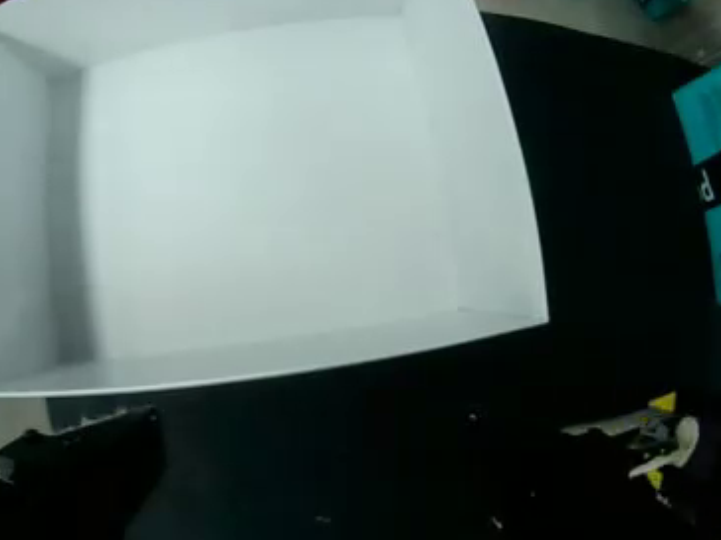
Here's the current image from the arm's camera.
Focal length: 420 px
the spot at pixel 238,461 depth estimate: 330 millimetres
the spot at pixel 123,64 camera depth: 326 millimetres
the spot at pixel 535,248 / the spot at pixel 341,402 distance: 208 millimetres
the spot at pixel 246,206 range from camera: 337 millimetres
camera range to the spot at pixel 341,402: 343 millimetres
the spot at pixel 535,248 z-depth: 220 millimetres
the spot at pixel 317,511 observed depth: 337 millimetres
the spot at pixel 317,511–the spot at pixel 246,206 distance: 281 millimetres
